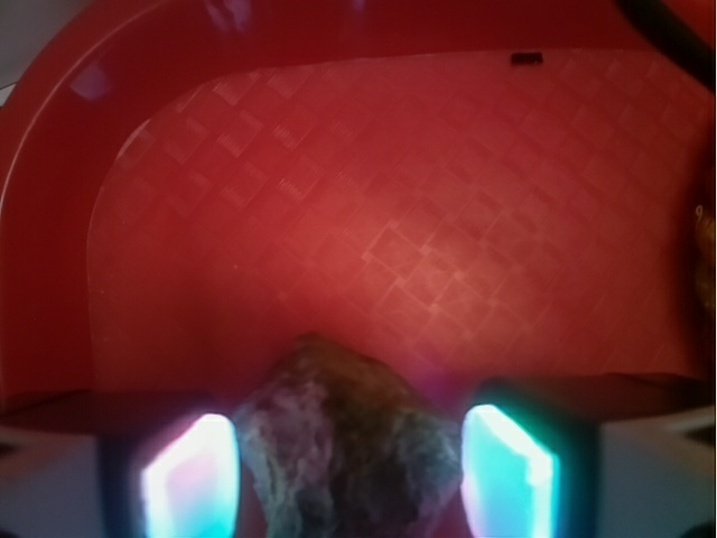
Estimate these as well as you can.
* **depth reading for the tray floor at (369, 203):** 78 mm
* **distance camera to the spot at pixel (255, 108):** 81 mm
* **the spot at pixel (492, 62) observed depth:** 81 mm
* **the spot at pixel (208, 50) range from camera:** 77 mm
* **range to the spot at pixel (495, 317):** 75 mm
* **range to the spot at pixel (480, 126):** 79 mm
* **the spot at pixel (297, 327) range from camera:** 76 mm
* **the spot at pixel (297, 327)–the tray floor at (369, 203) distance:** 30 mm
